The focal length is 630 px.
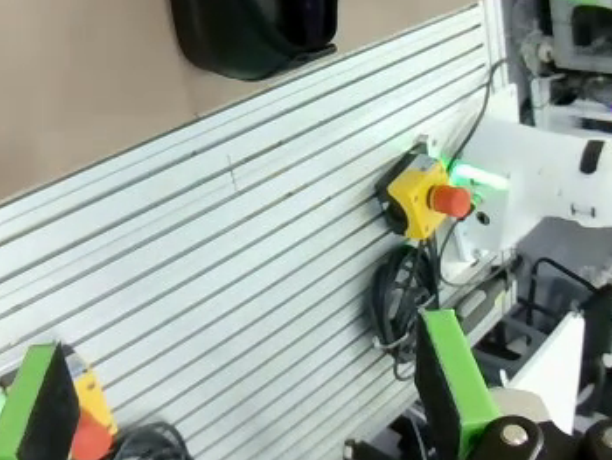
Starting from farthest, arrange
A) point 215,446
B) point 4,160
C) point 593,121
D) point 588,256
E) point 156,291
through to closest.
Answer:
point 588,256
point 593,121
point 215,446
point 156,291
point 4,160

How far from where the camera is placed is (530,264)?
294.5cm

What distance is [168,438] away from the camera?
0.655 metres

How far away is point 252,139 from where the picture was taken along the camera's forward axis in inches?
25.07

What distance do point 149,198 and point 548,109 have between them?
8.186 feet

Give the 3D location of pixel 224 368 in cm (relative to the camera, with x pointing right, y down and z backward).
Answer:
(-8.8, 15.4, -69.3)

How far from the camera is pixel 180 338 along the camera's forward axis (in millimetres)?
641

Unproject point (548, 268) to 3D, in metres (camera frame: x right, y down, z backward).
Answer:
(1.185, 0.205, -2.971)

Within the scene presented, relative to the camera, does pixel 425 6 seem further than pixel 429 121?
No

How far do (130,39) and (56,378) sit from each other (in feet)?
0.942

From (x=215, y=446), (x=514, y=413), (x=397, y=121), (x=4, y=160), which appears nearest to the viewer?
(x=514, y=413)

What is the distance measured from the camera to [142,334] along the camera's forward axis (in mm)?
606

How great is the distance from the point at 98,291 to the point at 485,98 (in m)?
0.628

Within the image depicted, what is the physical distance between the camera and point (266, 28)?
34.1cm

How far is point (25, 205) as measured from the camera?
49.0 cm

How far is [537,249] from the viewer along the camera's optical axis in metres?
2.994

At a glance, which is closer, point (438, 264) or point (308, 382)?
point (308, 382)

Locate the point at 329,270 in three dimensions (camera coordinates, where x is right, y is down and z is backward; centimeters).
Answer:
(2.9, 4.9, -77.0)

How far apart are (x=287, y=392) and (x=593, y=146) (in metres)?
0.491

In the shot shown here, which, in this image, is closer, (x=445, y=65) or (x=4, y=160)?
(x=4, y=160)

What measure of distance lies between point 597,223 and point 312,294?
0.375m

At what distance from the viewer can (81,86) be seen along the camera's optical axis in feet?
1.174

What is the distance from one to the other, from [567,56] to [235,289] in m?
2.313
